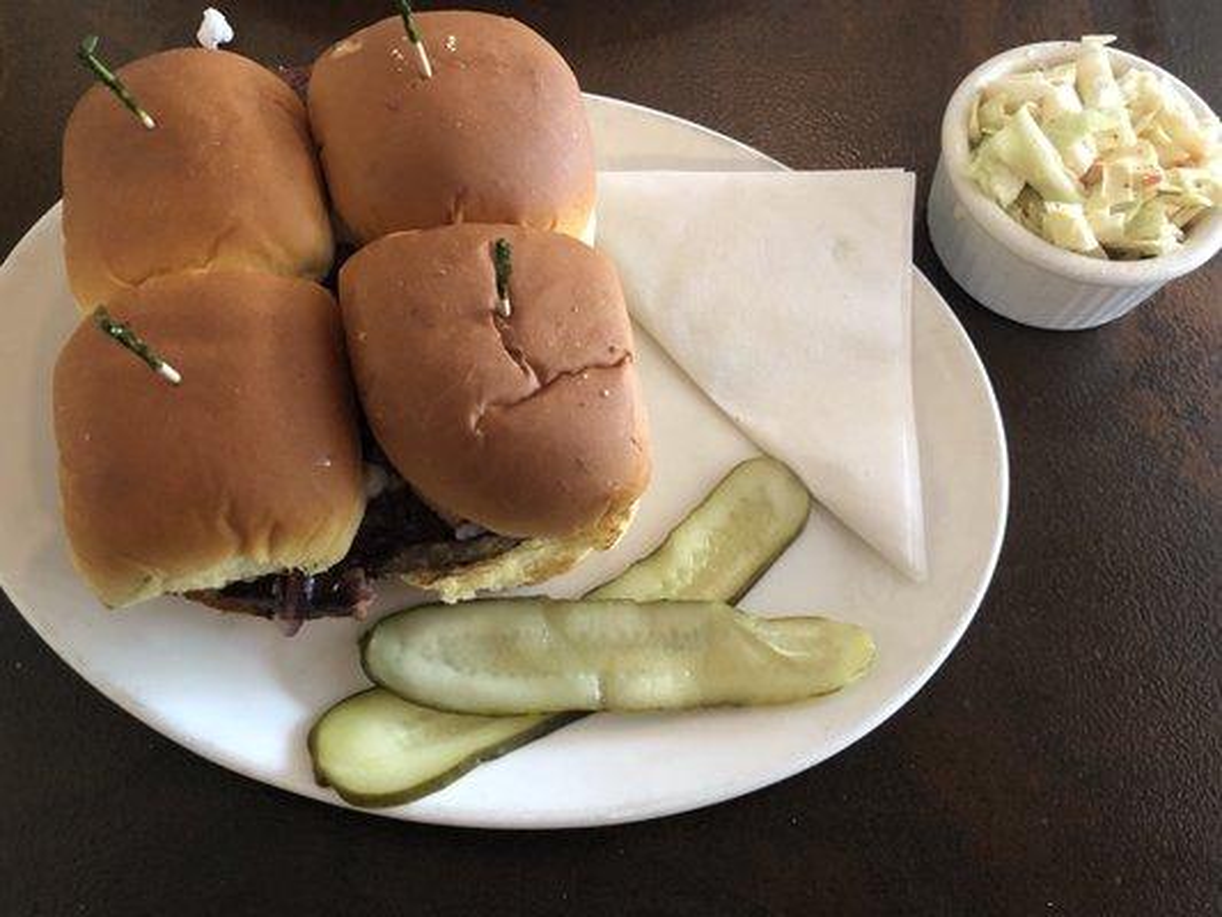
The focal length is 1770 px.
Query: For my depth test, please say which of the white ramekin at (1021, 251) and the slider sandwich at (496, 400) is the farther object.
Options: the slider sandwich | the white ramekin
Result: the white ramekin
Query: The slider sandwich at (496, 400) width?
Options: 0.036 m | 0.076 m | 0.008 m | 0.017 m
Result: 0.076 m
Query: how long is the sliced dill pickle at (606, 654)
Options: 0.434 m | 0.223 m | 0.845 m | 0.115 m
Result: 0.115 m
Query: How far would I have to move to get from the sliced dill pickle at (606, 654) to the folded white napkin at (787, 322) in a straight line?
Options: 0.101 m | 0.177 m | 0.057 m
Result: 0.101 m
Query: Grasp planning: width of the sliced dill pickle at (606, 654)?
Options: 0.039 m | 0.102 m | 0.063 m | 0.024 m
Result: 0.024 m
Query: How wide should I open the fingers to get around the white ramekin at (1021, 251)?
Options: 0.136 m | 0.243 m | 0.076 m | 0.043 m
Result: 0.076 m
